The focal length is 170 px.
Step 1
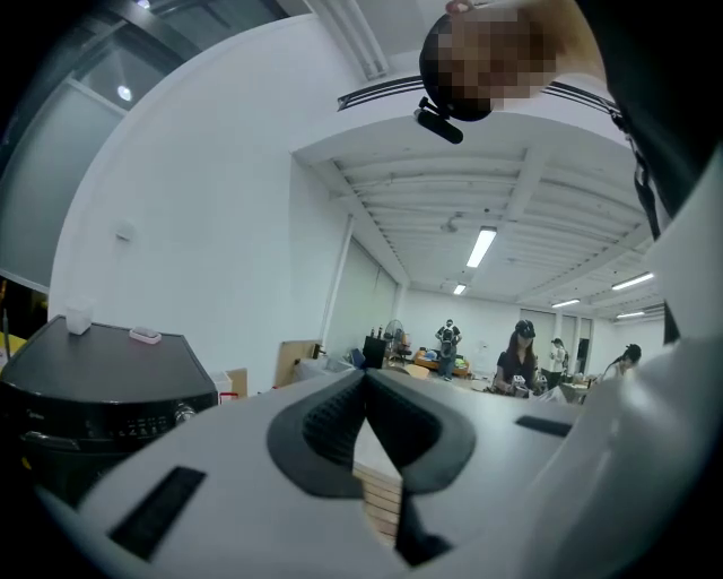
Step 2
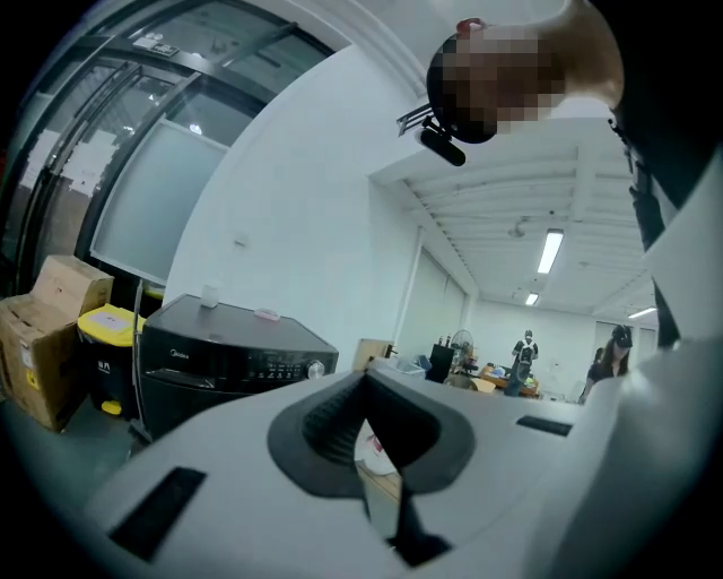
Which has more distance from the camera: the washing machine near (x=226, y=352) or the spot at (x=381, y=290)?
the spot at (x=381, y=290)
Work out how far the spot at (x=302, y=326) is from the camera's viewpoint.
0.81 meters
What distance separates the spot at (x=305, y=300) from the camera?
1.30 meters
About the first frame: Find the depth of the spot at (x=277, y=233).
1.26 meters
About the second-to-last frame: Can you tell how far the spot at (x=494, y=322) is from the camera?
4.47 meters
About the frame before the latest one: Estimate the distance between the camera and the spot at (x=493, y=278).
3.42 meters
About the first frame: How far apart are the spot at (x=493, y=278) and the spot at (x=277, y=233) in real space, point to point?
4.35 meters
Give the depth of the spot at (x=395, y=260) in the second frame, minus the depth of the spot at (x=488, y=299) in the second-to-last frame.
-2.70 meters
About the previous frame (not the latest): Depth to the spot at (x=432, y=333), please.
5.12 meters
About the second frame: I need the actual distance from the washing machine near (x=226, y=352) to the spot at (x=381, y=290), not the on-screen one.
1.63 meters
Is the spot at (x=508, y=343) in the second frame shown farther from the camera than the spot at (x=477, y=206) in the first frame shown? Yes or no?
yes
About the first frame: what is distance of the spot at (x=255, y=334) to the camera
1.19 meters
